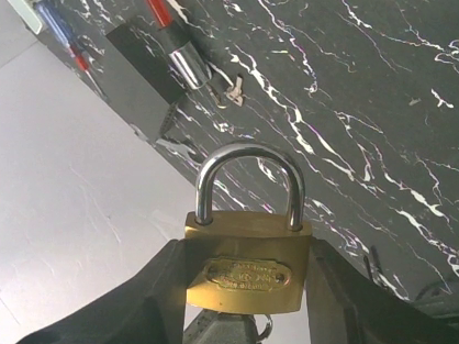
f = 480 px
> Any idea how wide the brass padlock @ (247, 245) is? Use cm. Tell me briefly.
3.6 centimeters wide.
> Need depth of the silver shackle @ (244, 148) from the camera. Use cm. Tell me briefly.
Approximately 12.7 centimeters.
> What's the camera's distance to the brass padlock @ (247, 245)? Use cm. Tell me briefly.
The depth is 13.7 centimeters.
